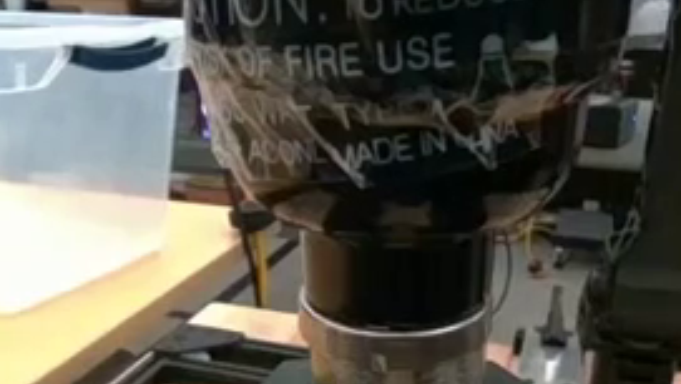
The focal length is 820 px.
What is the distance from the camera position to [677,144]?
20.41 inches

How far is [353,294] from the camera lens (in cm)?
8.5

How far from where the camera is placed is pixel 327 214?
0.081 metres

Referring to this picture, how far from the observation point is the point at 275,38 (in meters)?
0.075

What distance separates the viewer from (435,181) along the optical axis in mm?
78

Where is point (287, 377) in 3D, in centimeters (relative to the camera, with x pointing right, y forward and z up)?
(-0.7, 9.9, -2.3)

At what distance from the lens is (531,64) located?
7.6 centimetres

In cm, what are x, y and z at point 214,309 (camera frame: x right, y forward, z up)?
(-13.9, 88.6, -13.1)

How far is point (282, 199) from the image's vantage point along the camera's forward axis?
8.3 cm

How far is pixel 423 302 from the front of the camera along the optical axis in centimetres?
8.4

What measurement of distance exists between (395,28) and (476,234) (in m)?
0.023

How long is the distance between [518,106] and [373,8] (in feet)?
0.054

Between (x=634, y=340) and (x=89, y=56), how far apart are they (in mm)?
583

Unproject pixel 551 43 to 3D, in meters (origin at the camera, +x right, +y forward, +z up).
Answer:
(0.019, 0.076, 0.013)

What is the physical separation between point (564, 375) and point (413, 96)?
27.83 inches

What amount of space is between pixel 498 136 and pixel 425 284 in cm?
1.7

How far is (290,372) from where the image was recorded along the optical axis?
0.328 feet
